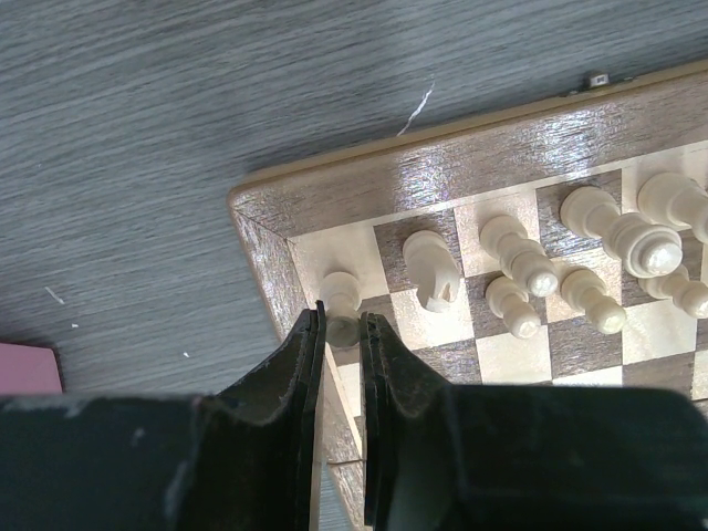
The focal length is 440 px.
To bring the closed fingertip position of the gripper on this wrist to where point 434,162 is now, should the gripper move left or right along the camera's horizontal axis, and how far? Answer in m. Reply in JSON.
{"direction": "right", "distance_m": 0.031}

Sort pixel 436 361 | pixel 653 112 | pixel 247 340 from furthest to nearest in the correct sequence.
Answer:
pixel 247 340 > pixel 436 361 > pixel 653 112

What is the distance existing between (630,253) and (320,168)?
101mm

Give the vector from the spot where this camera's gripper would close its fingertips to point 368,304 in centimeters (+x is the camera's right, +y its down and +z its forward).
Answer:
(0.9, -0.3, 2.8)

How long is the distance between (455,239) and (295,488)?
120 millimetres

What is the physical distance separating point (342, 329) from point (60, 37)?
0.150 metres

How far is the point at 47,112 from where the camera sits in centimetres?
17.0

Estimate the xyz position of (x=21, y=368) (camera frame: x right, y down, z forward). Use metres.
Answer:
(-0.155, 0.047, 0.199)

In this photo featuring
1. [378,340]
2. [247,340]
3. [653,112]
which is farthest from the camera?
[247,340]

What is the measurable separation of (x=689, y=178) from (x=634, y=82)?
39mm

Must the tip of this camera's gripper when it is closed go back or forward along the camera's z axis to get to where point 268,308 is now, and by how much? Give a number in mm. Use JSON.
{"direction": "forward", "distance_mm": 30}

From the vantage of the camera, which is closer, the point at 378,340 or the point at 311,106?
the point at 378,340

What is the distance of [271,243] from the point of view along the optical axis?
0.547 feet

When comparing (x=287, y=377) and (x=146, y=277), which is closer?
(x=287, y=377)

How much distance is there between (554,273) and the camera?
0.415 feet

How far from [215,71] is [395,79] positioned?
0.068 m

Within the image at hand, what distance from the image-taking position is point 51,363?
0.701 ft

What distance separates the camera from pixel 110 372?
0.738ft

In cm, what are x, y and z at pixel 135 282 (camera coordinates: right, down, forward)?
(-10.3, 0.7, 20.2)

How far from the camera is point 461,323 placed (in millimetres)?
181

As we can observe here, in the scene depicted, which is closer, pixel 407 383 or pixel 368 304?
pixel 407 383

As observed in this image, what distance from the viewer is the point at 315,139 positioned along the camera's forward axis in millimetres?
174

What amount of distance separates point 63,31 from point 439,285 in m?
0.164

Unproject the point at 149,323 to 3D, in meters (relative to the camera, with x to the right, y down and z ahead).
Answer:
(-0.101, 0.027, 0.212)

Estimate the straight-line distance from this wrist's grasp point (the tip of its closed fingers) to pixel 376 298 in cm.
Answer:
3.0

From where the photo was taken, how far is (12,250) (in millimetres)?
196

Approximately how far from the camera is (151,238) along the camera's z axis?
19.3cm
